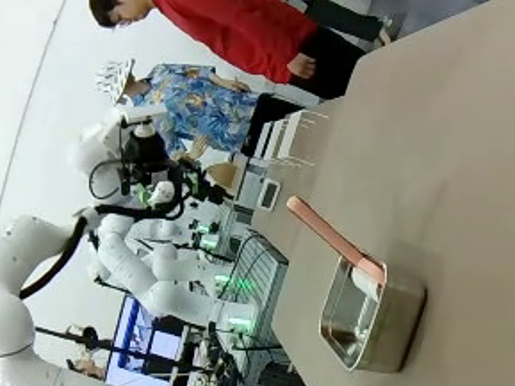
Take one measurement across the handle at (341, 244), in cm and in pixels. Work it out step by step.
Actual size ≈ 14.6 cm
Edge pixels: (289, 198), (384, 282)
Size in the image = √((384 - 289)² + (282 - 198)²) = 127 px
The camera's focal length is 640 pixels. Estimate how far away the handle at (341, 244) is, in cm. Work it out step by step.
Distance from the camera = focal length × actual size / size in the image = 640 × 14.6 / 127 = 73.6 cm
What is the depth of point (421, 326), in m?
0.697
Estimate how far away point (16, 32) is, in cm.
406.6
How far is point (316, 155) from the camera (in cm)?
225.9
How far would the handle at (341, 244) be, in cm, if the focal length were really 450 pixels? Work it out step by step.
Distance from the camera = focal length × actual size / size in the image = 450 × 14.6 / 127 = 51.7 cm
